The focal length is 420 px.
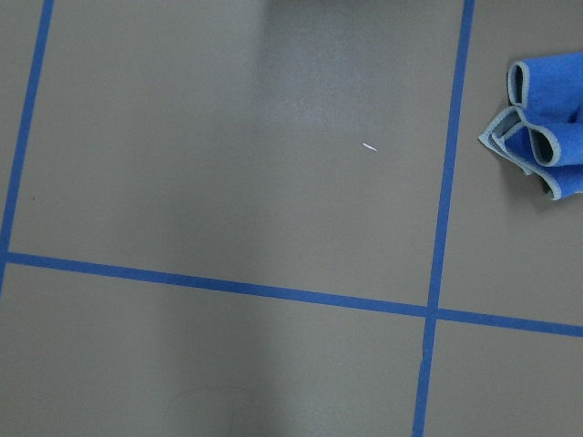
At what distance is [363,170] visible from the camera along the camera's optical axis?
393mm

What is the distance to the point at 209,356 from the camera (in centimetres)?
38.3

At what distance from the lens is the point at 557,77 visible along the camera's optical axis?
1.266 ft

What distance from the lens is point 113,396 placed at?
38.1 centimetres

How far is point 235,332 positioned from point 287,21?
0.297m

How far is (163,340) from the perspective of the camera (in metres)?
0.384

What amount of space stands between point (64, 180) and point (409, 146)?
12.77 inches

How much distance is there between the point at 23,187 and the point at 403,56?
1.239ft

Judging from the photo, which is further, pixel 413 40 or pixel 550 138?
pixel 413 40

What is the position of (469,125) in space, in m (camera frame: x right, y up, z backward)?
(0.167, 0.087, -0.397)

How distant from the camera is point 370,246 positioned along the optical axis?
0.389 metres

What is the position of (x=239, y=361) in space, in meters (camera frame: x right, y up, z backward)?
(-0.049, -0.132, -0.383)

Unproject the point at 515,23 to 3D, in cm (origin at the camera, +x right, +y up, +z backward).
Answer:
(21.4, 18.6, -40.3)

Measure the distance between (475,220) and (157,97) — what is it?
0.320 m

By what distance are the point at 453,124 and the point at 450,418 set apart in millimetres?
270

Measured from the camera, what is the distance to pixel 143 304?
386 mm

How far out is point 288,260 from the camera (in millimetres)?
389

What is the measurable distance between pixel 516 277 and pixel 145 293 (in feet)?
1.120

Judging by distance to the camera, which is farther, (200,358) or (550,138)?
(200,358)

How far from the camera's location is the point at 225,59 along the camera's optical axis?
1.311 feet
